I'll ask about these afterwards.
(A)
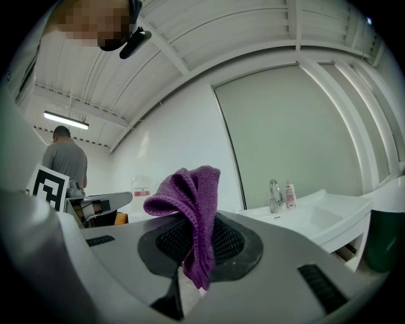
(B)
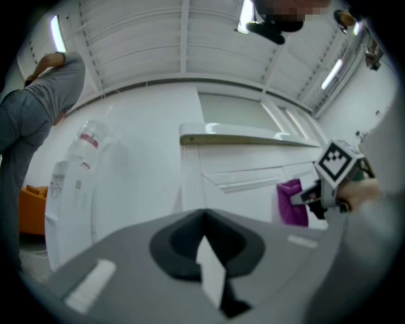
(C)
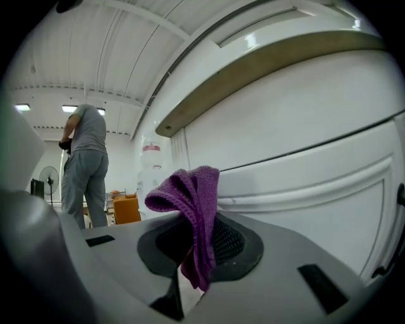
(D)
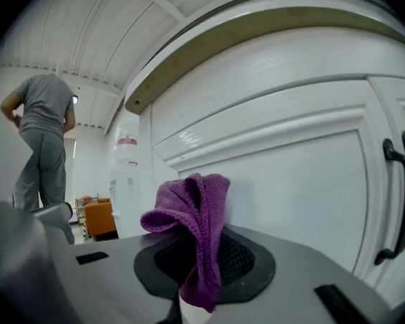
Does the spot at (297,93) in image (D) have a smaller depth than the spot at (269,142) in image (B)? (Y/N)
Y
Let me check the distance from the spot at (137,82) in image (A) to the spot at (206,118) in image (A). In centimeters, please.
148.6
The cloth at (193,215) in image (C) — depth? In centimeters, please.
7.9
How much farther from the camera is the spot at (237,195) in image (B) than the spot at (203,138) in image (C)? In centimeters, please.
9.1
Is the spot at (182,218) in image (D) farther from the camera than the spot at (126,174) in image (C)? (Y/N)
N
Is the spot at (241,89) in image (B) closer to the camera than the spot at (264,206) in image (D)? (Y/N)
N
